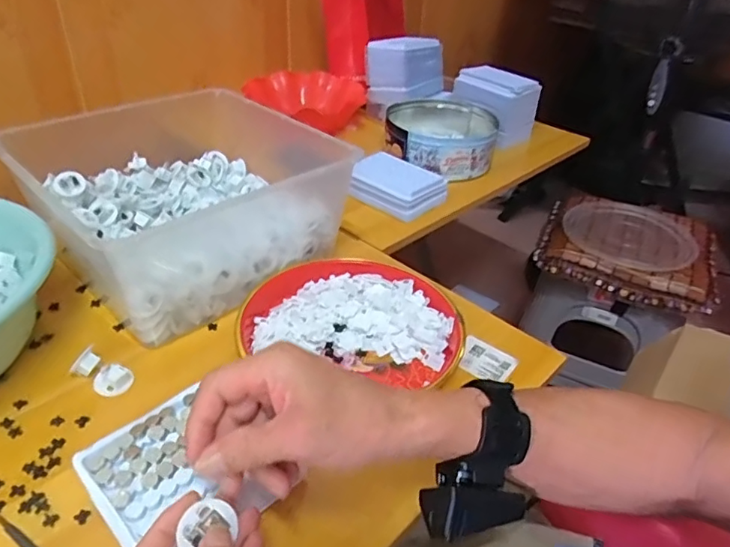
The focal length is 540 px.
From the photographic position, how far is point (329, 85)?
1.066 meters

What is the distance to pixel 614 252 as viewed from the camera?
0.970 metres

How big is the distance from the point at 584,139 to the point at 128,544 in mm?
984

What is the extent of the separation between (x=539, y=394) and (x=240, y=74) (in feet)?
3.389

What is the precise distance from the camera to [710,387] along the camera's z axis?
69.7 centimetres

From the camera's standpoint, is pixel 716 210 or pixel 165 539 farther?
pixel 716 210

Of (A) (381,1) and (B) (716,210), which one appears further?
(B) (716,210)

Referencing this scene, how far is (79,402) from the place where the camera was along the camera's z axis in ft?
1.553

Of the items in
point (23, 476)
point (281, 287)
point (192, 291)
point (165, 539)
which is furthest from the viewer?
point (281, 287)

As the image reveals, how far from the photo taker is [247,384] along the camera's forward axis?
0.314m

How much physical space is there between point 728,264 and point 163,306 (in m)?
1.620

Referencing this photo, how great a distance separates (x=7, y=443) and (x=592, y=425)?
0.446 meters

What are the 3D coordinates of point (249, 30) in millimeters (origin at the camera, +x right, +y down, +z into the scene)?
(-235, -495, 1105)

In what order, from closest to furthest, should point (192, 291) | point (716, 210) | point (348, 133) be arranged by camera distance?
point (192, 291) < point (348, 133) < point (716, 210)

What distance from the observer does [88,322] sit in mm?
554

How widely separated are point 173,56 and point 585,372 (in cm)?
104.2

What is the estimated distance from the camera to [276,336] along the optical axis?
53.8 centimetres

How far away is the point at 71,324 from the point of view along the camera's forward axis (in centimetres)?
55.4

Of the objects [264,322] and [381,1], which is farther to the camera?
[381,1]

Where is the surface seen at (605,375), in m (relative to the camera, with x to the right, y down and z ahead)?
(0.466, 0.196, 1.051)

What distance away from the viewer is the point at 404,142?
0.850 meters

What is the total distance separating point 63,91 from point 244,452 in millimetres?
833

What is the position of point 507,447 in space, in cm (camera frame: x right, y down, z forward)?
(9.1, 11.1, 34.6)
